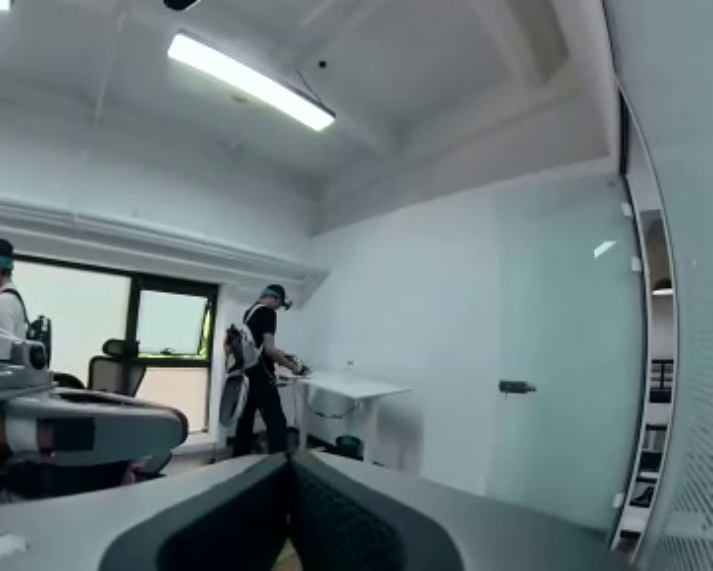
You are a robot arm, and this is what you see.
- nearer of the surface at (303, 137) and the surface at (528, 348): The surface at (528, 348).
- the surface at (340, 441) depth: 2.6 m.
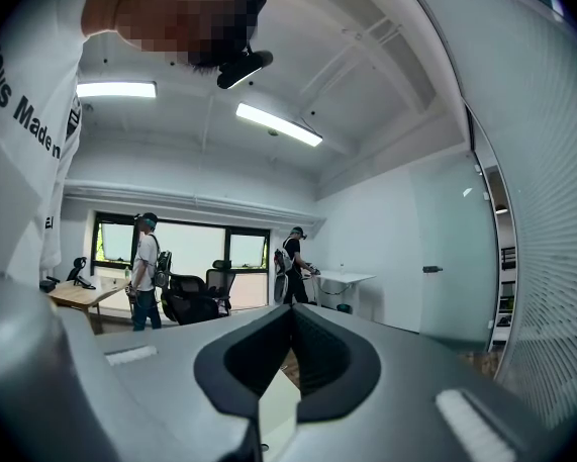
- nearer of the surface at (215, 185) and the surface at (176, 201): The surface at (176, 201).
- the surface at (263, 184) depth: 2.9 m.
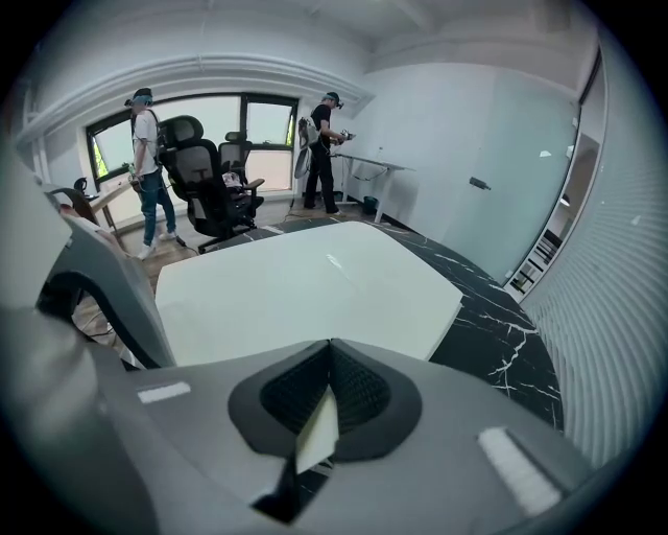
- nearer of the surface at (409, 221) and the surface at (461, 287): The surface at (461, 287).
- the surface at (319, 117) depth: 1.5 m.
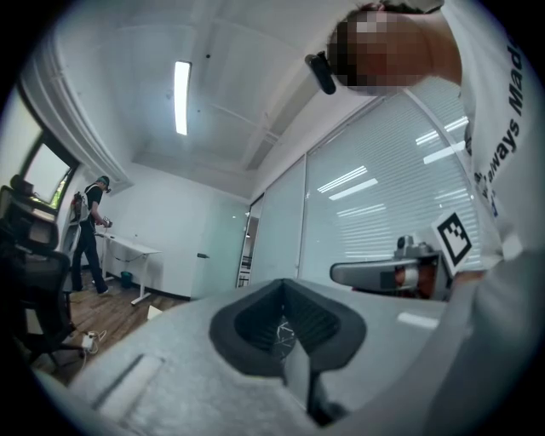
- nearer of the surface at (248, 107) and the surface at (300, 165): The surface at (300, 165).
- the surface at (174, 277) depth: 1.9 m.
